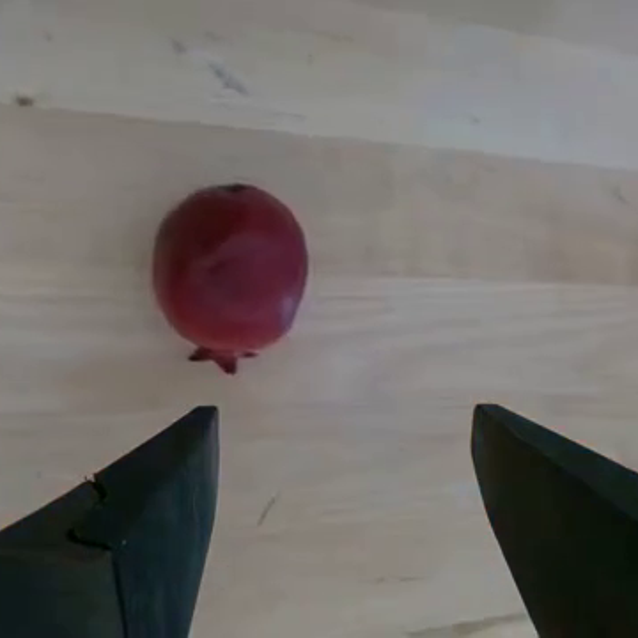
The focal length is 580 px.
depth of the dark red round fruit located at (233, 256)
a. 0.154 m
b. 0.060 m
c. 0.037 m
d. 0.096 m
a
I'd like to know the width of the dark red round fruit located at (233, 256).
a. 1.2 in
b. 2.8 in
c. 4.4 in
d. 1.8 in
d
